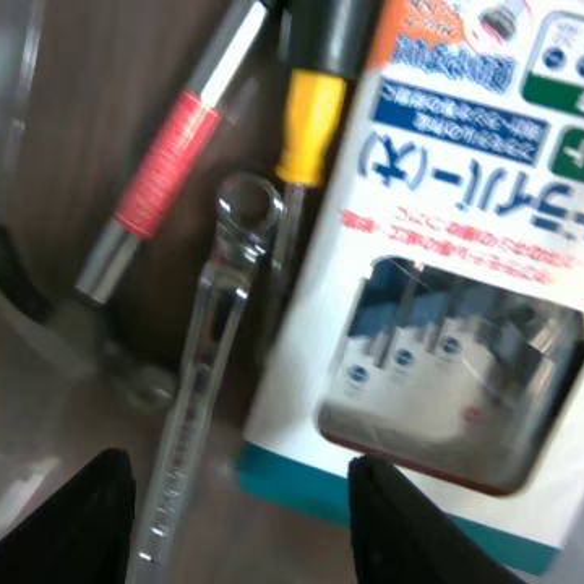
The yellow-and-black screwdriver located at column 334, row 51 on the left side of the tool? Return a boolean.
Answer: false
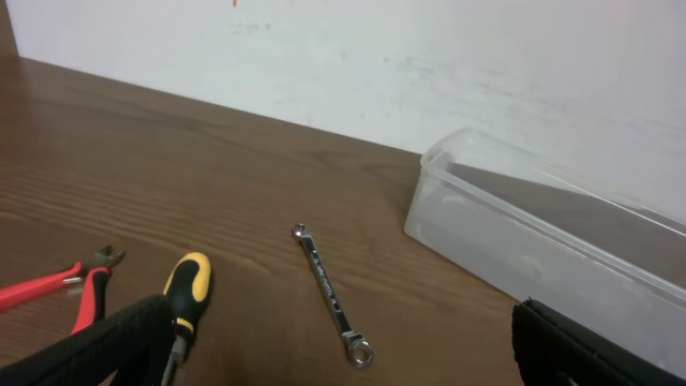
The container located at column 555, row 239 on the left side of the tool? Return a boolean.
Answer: false
